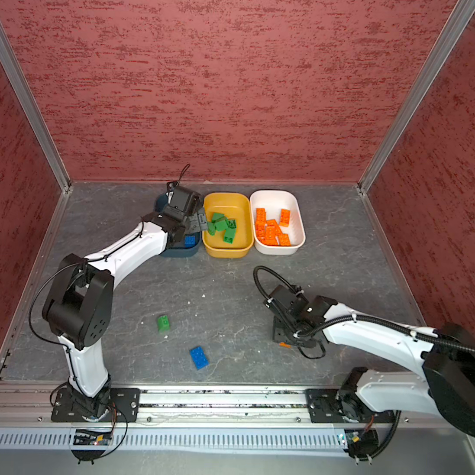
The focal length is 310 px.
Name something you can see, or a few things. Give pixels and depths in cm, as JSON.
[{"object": "orange long lego brick", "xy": [283, 240], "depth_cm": 104.6}, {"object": "yellow plastic bin", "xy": [236, 206], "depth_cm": 113.9}, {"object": "white plastic bin", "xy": [274, 201], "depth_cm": 112.5}, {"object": "teal plastic bin", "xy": [180, 245], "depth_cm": 102.0}]
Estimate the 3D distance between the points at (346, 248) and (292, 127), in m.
0.448
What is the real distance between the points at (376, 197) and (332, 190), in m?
0.168
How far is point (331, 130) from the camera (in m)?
1.076
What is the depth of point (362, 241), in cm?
107.0
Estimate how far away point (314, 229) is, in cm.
111.0
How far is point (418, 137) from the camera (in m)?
0.979
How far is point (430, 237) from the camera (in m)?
0.929
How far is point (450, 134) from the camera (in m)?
0.849
